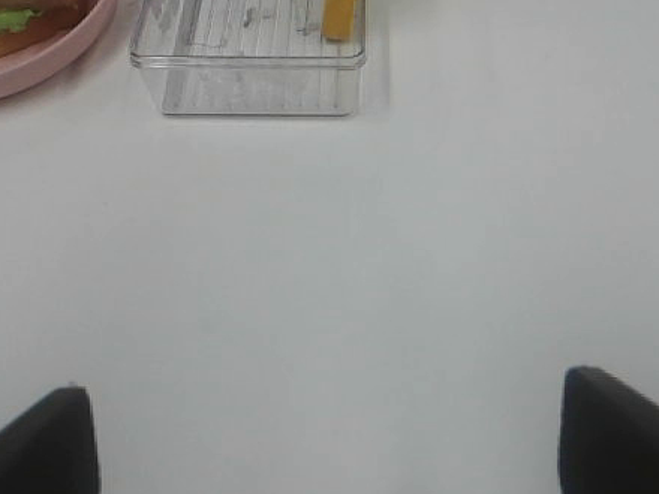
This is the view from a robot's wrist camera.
The picture puts the surface at 183,99 at a depth of 43.6 cm.
Measured in 3D, the distance from the surface at 35,470 to the surface at 490,99 is 39.6 cm.
The estimated depth of the surface at 240,214 from the camera is 40.5 cm.
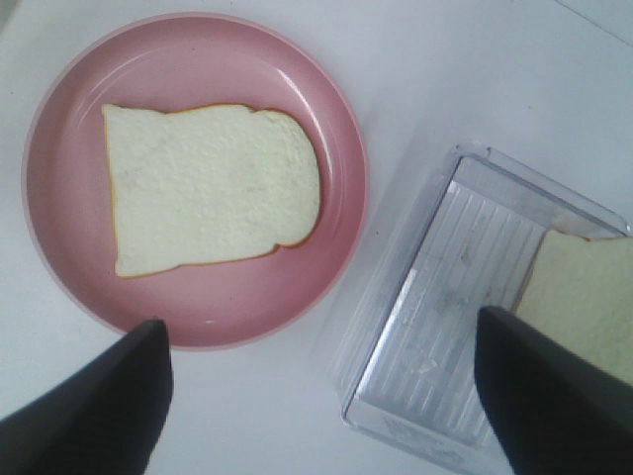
The picture puts the round pink plate at 60,128 at a depth of 30.3 cm.
Measured in 3D, the distance from the round pink plate at 60,128 to the surface at 498,330 is 28.8 cm.
The estimated depth of the surface at 415,295 from the camera is 35.4 cm.
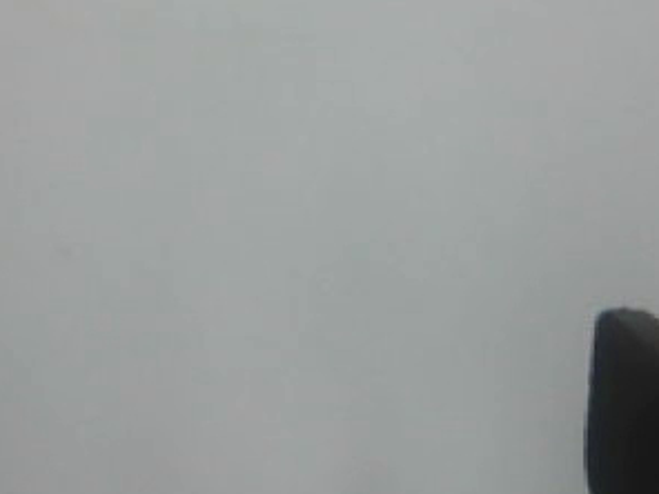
The picture puts the white table at 228,179 at a depth of 38.0 cm.
Measured in 3D, the distance from the surface at 148,83 to the white table at 228,179 is 5.1 cm.
The estimated depth of the surface at 208,234 from the camera is 36.9 cm.
